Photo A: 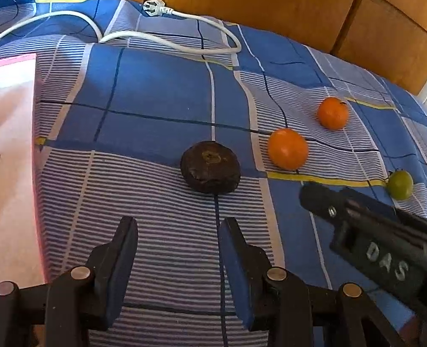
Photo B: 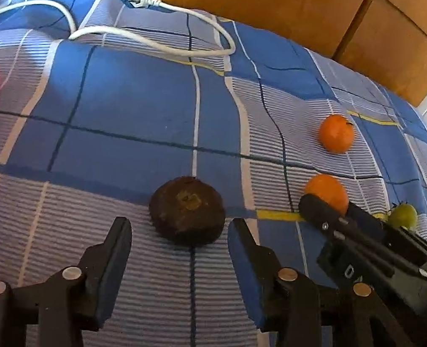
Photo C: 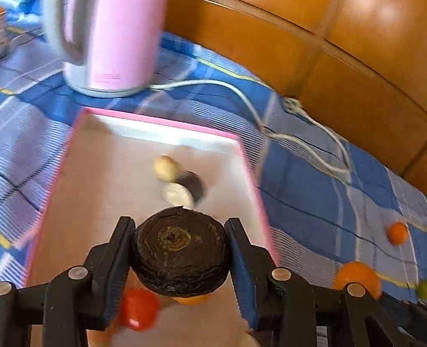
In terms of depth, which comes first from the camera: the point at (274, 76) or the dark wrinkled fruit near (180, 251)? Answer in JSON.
{"value": "dark wrinkled fruit near (180, 251)"}
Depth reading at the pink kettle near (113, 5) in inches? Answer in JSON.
{"value_in": 9.4}
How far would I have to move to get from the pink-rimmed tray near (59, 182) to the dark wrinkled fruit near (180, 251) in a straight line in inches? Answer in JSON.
{"value_in": 6.0}
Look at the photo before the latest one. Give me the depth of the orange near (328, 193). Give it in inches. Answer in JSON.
{"value_in": 7.1}
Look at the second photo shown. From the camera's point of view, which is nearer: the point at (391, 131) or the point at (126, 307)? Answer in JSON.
{"value": "point at (126, 307)"}
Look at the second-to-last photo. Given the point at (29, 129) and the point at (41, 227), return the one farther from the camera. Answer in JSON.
{"value": "point at (29, 129)"}
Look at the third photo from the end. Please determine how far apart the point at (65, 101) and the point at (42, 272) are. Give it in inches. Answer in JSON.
{"value_in": 6.5}
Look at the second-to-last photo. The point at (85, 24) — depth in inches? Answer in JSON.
{"value_in": 9.3}
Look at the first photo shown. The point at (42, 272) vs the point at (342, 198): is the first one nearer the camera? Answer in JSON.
{"value": true}
